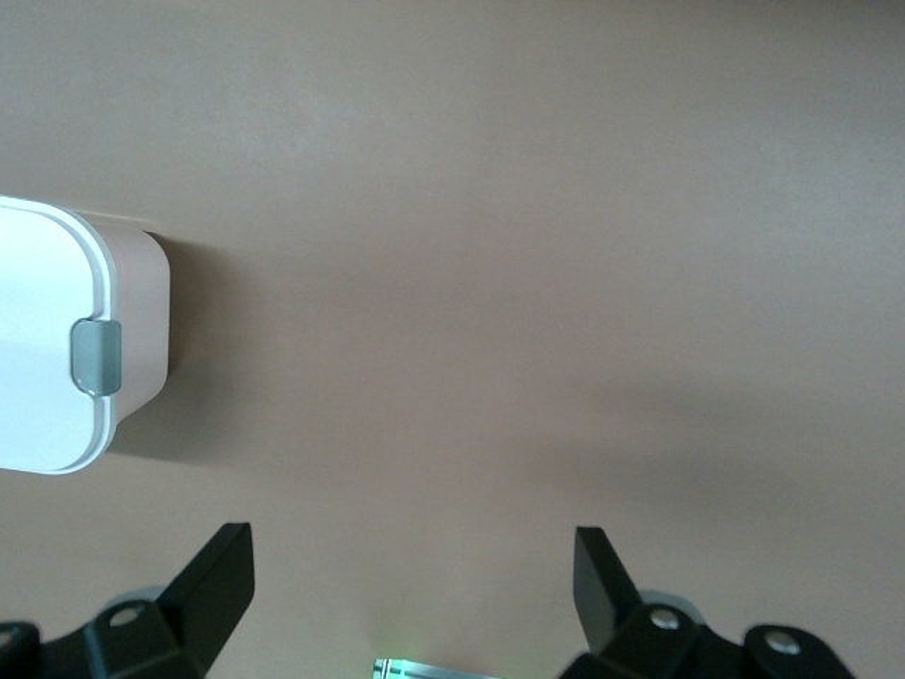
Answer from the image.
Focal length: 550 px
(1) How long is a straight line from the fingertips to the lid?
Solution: About 17.0 inches
